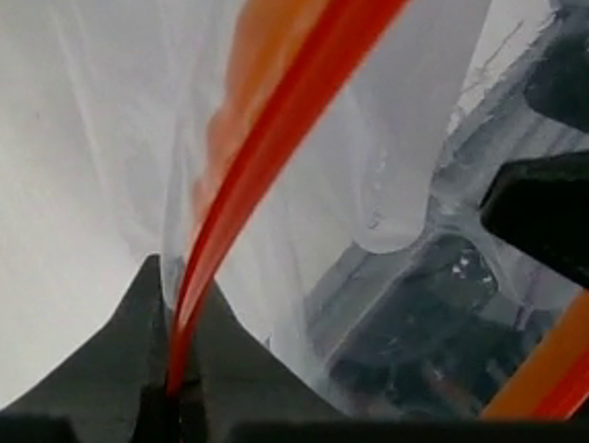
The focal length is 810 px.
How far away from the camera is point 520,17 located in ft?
1.738

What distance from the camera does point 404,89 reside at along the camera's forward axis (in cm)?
45.0

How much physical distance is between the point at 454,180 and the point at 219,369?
42.9cm

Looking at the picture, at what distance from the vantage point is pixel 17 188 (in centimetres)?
28.3

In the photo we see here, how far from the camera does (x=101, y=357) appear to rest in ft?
0.307

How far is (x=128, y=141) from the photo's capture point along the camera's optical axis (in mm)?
316

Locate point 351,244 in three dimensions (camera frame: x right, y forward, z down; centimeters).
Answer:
(3.0, 44.6, 1.2)

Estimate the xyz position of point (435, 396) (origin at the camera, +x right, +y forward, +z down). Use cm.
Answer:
(7.6, 45.9, 9.5)

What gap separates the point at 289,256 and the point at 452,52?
0.539 feet

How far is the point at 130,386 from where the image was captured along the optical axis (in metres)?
0.085

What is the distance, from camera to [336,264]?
1.445 feet

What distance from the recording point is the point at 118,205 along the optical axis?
319 millimetres

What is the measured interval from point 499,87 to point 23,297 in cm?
34.7

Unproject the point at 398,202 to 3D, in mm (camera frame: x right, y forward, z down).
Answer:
(58, 470, -11)

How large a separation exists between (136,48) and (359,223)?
182 mm

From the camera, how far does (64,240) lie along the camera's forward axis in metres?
0.304

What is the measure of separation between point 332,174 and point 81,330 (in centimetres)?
16.1
